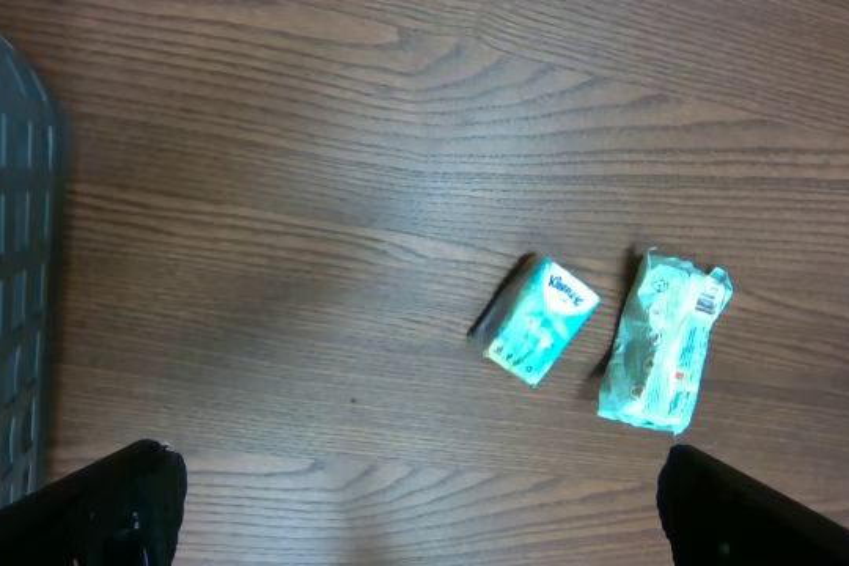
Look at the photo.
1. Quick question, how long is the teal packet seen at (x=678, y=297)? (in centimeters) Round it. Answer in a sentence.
Judging from the image, the teal packet seen at (x=678, y=297) is about 11 centimetres long.
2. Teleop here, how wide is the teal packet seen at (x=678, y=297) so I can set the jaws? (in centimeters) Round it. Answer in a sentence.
The width of the teal packet seen at (x=678, y=297) is 6 centimetres.
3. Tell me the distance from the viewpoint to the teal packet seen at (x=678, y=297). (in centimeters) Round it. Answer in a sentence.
The photo places the teal packet seen at (x=678, y=297) at a depth of 34 centimetres.
